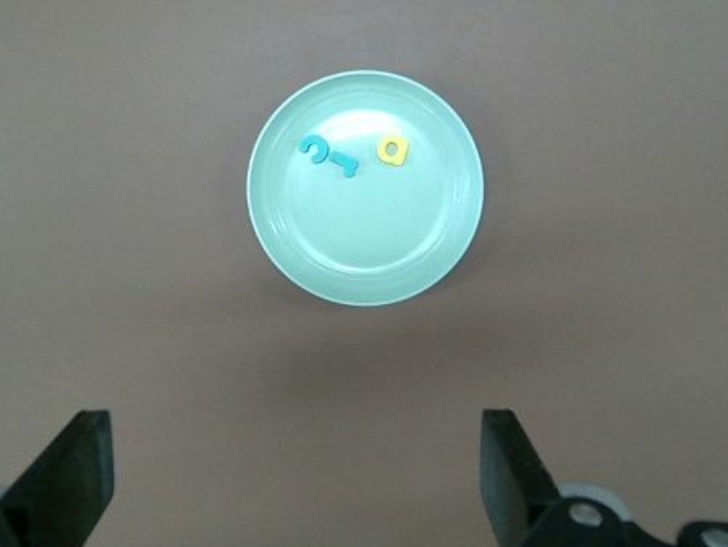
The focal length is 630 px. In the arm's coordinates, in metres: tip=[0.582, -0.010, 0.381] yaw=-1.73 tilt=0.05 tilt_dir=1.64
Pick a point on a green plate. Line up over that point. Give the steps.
Green plate: at (363, 212)
Where the gripper would land: (348, 215)
Offset right in the image: about 0.013 m
Offset up in the image: about 0.002 m
Image right, in the arm's axes = (cos(yaw), sin(yaw)) = (cos(-1.73), sin(-1.73)) = (-0.159, -0.987)
Image up, in the arm's axes = (-sin(yaw), cos(yaw)) = (0.987, -0.159)
Move = offset right * image right + offset up * image up = 0.013 * (-0.159, -0.987) + 0.002 * (0.987, -0.159) = (0.000, -0.013) m
New position = tip + move = (0.582, -0.010) + (0.000, -0.013) = (0.582, -0.023) m
Distance to move = sqrt(0.000^2 + (-0.013)^2) = 0.013 m
Lined up to begin with (within 0.02 m)? 0.013 < 0.02, so yes
